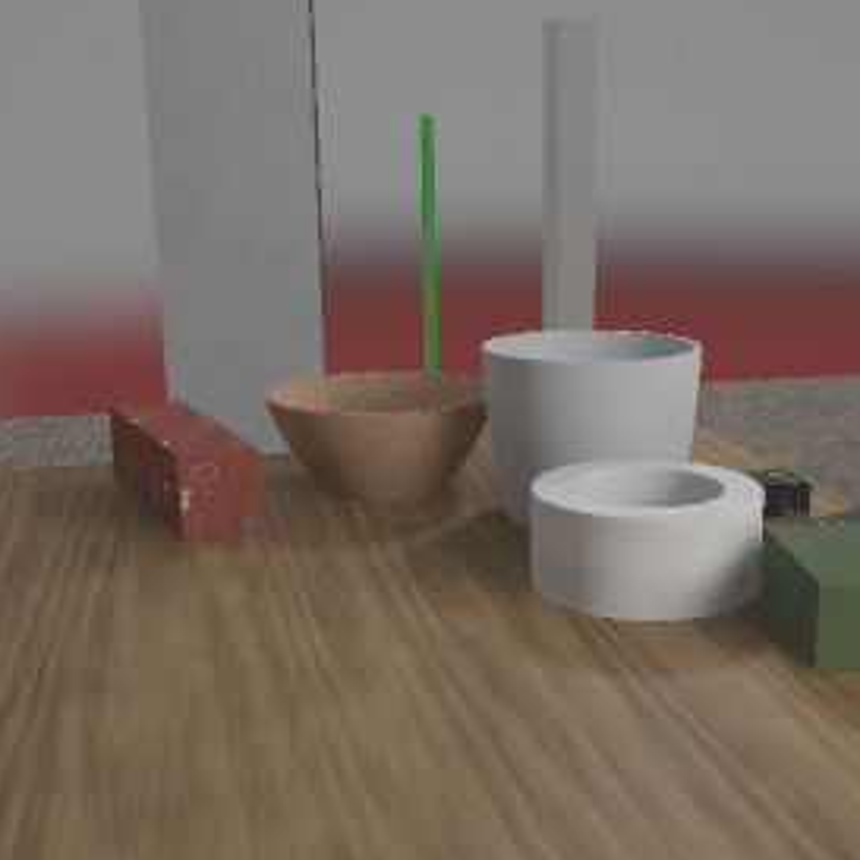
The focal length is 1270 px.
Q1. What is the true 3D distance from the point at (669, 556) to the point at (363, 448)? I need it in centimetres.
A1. 24

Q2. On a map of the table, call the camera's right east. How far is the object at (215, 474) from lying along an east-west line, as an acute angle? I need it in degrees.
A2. 64

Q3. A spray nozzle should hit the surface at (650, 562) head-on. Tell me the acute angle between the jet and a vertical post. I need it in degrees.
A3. 90

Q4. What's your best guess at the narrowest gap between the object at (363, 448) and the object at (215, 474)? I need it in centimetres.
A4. 3

